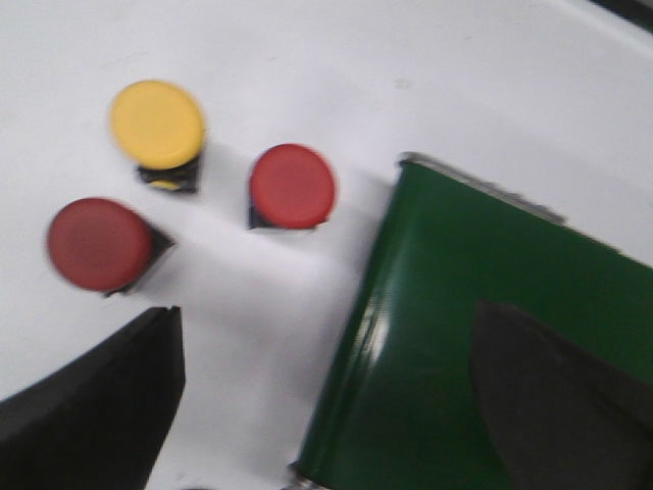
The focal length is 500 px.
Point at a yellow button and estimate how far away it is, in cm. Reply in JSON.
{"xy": [157, 121], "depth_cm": 21.0}
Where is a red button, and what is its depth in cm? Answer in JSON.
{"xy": [98, 240], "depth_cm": 20.0}
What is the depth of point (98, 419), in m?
0.077
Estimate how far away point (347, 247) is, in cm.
29.5
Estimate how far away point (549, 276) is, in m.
0.237
